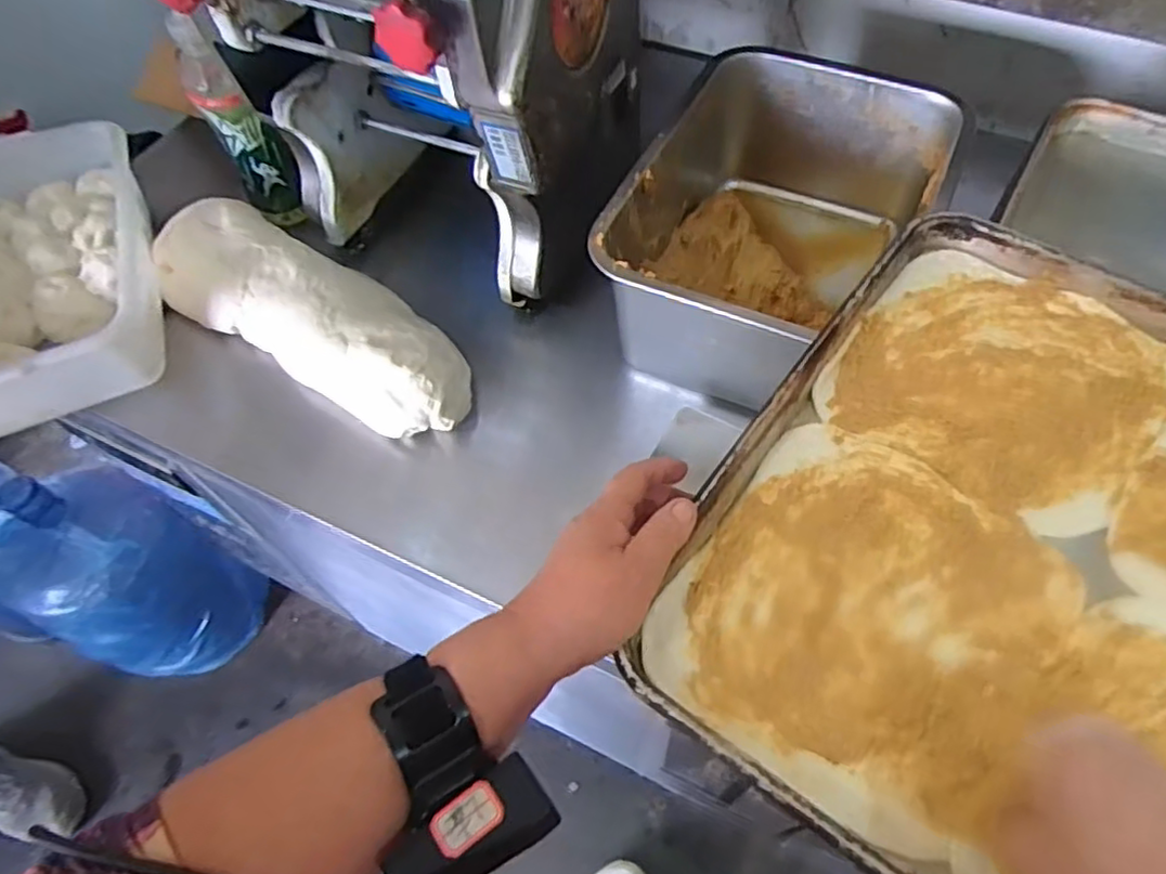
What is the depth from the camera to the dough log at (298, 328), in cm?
71.4
